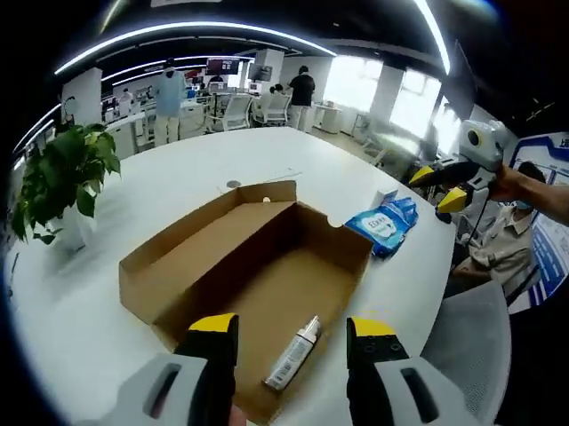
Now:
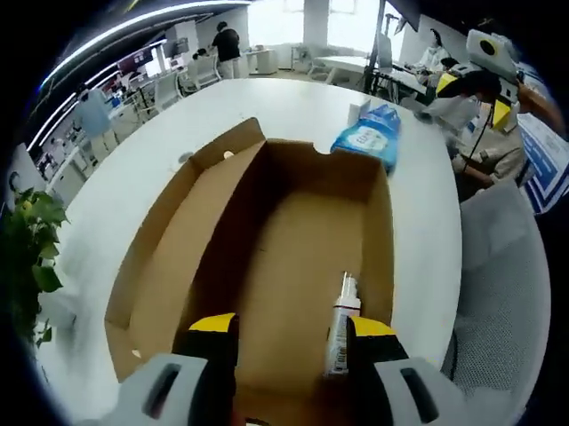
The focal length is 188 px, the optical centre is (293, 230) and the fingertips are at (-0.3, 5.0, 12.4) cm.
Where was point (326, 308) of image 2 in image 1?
[290, 336]
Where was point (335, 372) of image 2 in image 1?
[275, 380]
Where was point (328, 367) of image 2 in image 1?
[271, 376]
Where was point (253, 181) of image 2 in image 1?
[275, 228]
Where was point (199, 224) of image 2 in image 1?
[221, 243]
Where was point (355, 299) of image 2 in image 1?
[313, 336]
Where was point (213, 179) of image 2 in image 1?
[247, 214]
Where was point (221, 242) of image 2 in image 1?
[229, 265]
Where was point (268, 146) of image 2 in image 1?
[295, 207]
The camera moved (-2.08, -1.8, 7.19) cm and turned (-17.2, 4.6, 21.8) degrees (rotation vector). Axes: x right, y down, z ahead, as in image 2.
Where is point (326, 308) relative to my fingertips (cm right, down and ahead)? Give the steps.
Match in image 1: (290, 336)
Lens distortion: too large to triangulate
Depth ~ 19.6 cm
Right of the camera ~ 3.7 cm
Down from the camera ~ 8.8 cm
Offset = (right, down, depth) - fingertips = (3.7, 8.8, 19.6) - (-0.3, 5.0, 12.4) = (4.0, 3.8, 7.2) cm
Between the fingers? no
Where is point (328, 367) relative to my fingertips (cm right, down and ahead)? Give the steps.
Match in image 1: (271, 376)
Lens distortion: significant, but it mostly cancels in the depth
Without the rotation = (271, 376) rotated by (17.2, -4.6, -21.8) degrees = (298, 303)
Parallax in y = 303 - 367 = -64 px
Pixels from centre = 303 - 230 = 73 px
Depth = (focal length * move down - pixels from centre * move ahead) / parallax = (188 * (-1.8) - 73 * 7.19) / (-64) = (-338.4 - 524.87) / (-64) = -863.27 / (-64) = 13.5 cm
Right of the camera ~ 3.2 cm
Down from the camera ~ 12.5 cm
Offset = (right, down, depth) - fingertips = (3.2, 12.5, 13.5) - (-0.3, 5.0, 12.4) = (3.5, 7.5, 1.1) cm
Between the fingers? no
